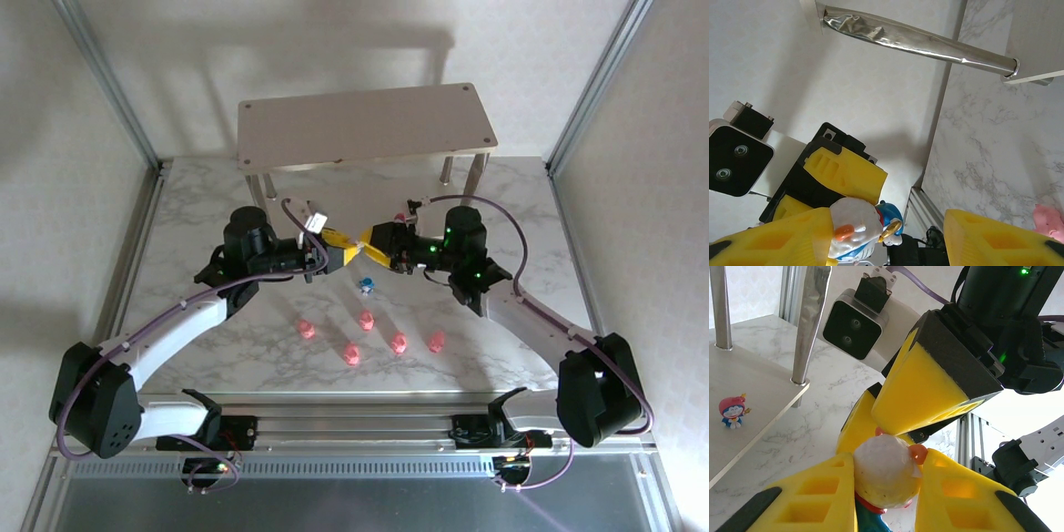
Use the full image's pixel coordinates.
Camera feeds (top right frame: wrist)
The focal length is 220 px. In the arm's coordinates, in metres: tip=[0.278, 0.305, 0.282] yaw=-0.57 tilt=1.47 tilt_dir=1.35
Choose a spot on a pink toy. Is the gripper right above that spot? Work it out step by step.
Pink toy: at (1050, 218)
Spot straight below the gripper: (887, 218)
Gap right in the picture ≈ -0.109 m (measured parallel to the ground, though from here the point appears right of the landing spot)
Gap up in the picture ≈ 0.077 m
Picture right, in the arm's axes = (cos(yaw), sin(yaw)) = (cos(-0.57), sin(-0.57)) = (0.842, -0.540)
Picture up, in the arm's axes = (-sin(yaw), cos(yaw)) = (0.540, 0.842)
Move = gap right * picture right + gap up * picture up = -0.109 * (0.842, -0.540) + 0.077 * (0.540, 0.842) = (-0.050, 0.124) m
New position = tip + move = (0.278, 0.305) + (-0.050, 0.124) = (0.228, 0.429) m
Distance to move = sqrt((-0.050)^2 + 0.124^2) = 0.134 m
Lined up (within 0.02 m)? 0.134 >= 0.02, so no
